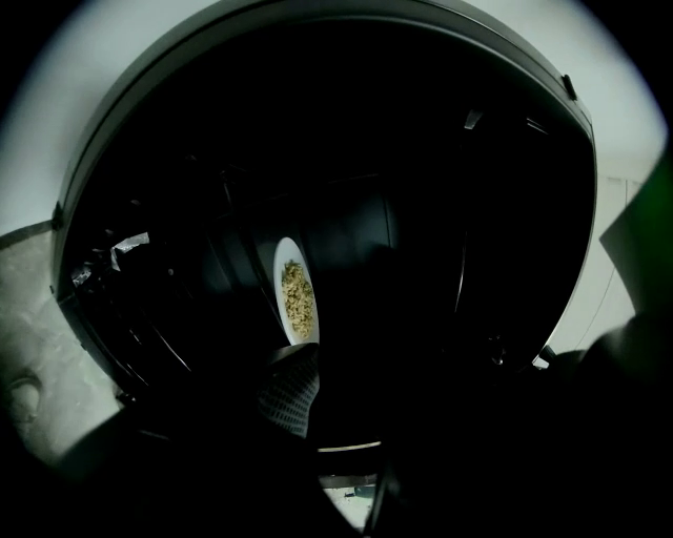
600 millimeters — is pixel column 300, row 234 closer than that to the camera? yes
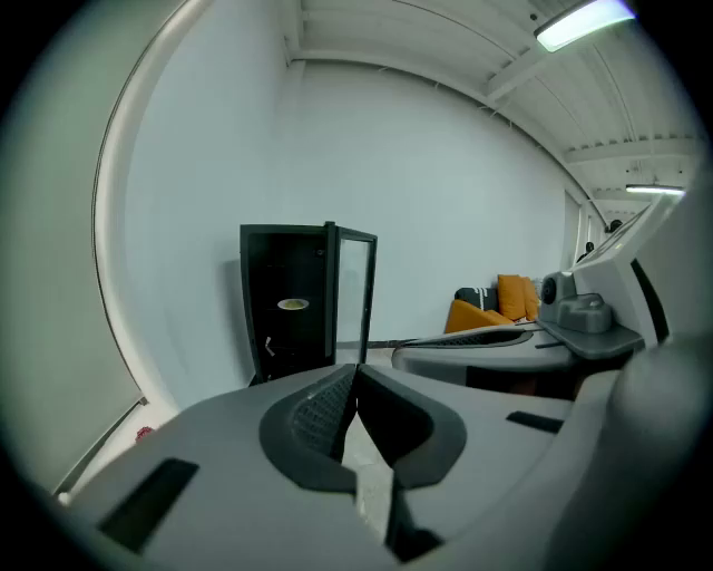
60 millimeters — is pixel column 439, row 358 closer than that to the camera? no
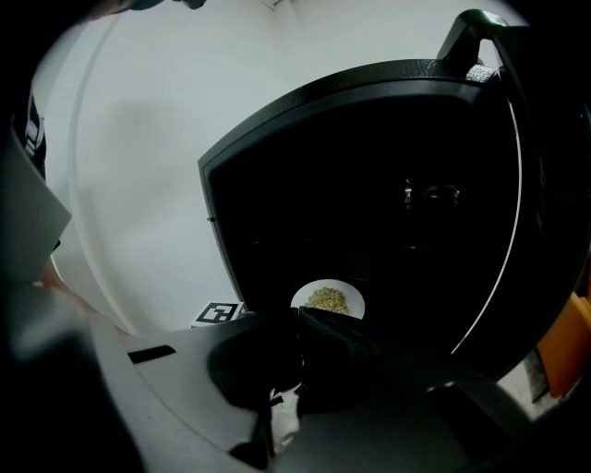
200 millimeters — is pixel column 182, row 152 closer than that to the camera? no
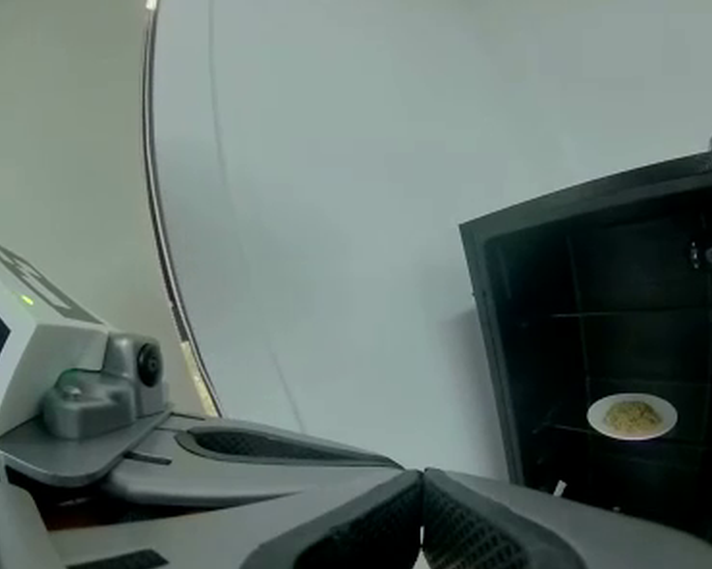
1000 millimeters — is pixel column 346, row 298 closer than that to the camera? yes
